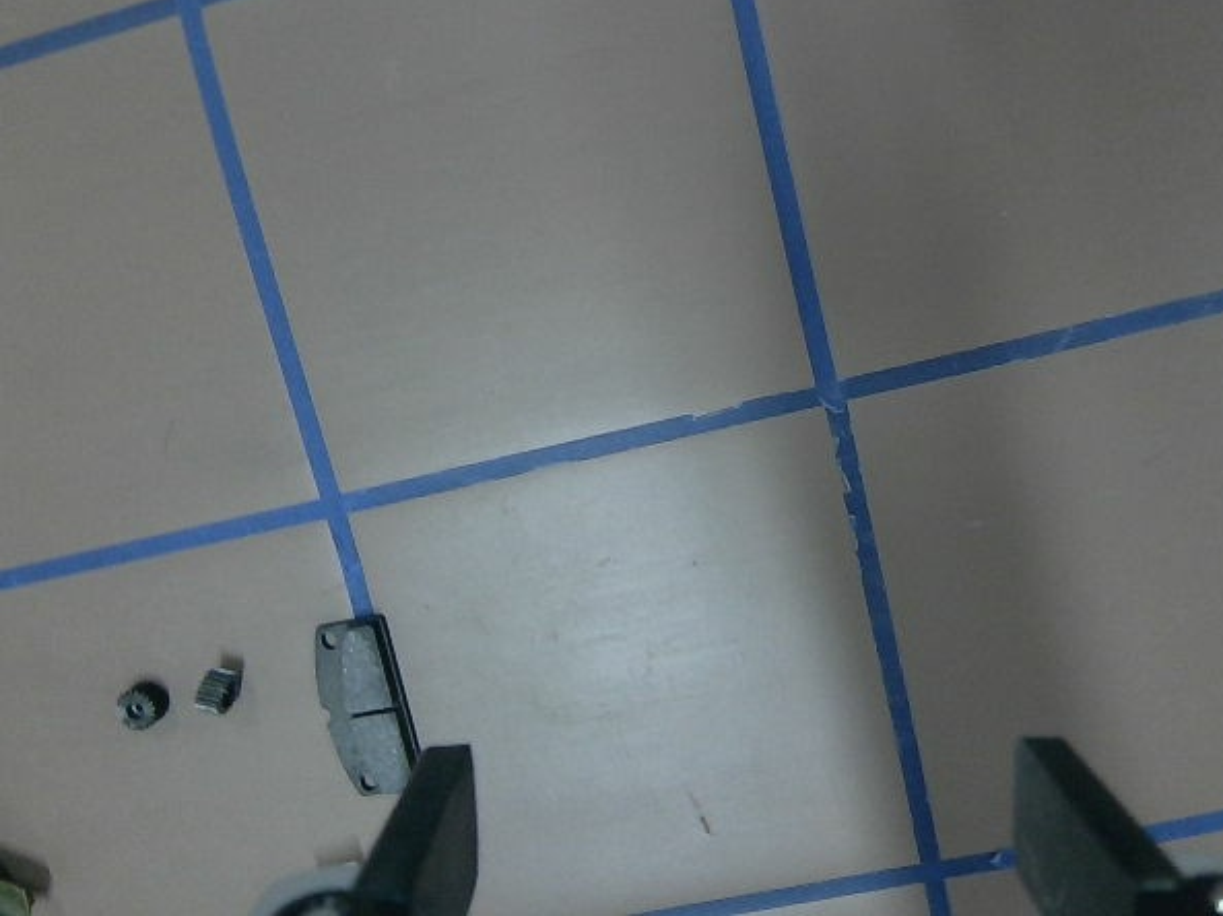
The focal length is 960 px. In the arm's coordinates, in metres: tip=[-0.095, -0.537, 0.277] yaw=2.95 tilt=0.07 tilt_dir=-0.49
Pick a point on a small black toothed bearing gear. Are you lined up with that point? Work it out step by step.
Small black toothed bearing gear: pixel (145, 704)
Spot straight below the gripper: (737, 491)
Offset right in the picture ≈ -0.291 m
Offset up in the picture ≈ -0.100 m
Picture right, in the arm's axes = (cos(yaw), sin(yaw)) = (cos(2.95), sin(2.95)) = (-0.982, 0.190)
Picture up, in the arm's axes = (-sin(yaw), cos(yaw)) = (-0.190, -0.982)
Move = offset right * picture right + offset up * picture up = -0.291 * (-0.982, 0.190) + (-0.100) * (-0.190, -0.982) = (0.305, 0.043) m
Target = tip + move = (-0.095, -0.537) + (0.305, 0.043) = (0.210, -0.494) m
Length of the move = sqrt(0.305^2 + 0.043^2) = 0.308 m
Lined up (within 0.02 m)? 0.308 >= 0.02, so no
